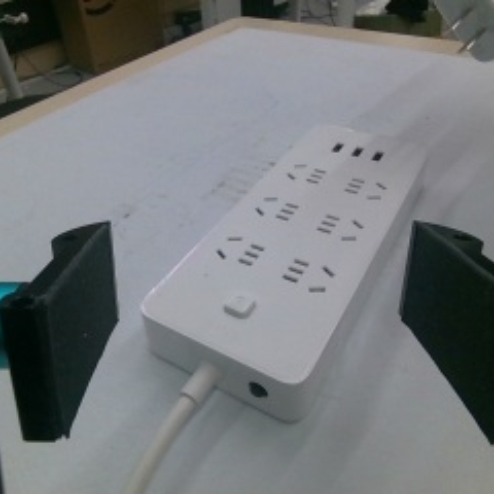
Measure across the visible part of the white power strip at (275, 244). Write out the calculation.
Physical span ≈ 8.8 cm
Edges: (224, 218), (364, 291)
Span in pixels = √((364 - 224)² + (291 - 218)²) = 158 px
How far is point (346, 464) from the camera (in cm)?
17.6
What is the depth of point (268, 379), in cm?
17.9
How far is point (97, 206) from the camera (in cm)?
33.6
